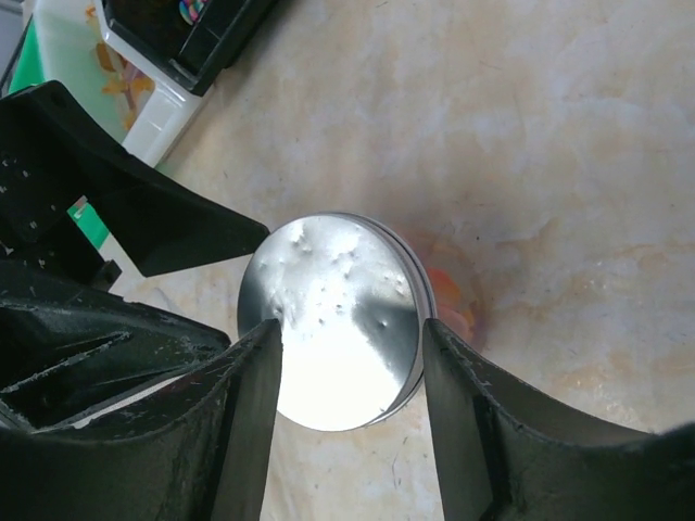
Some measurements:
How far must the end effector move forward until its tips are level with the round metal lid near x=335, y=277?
That'd be 1.1 inches.
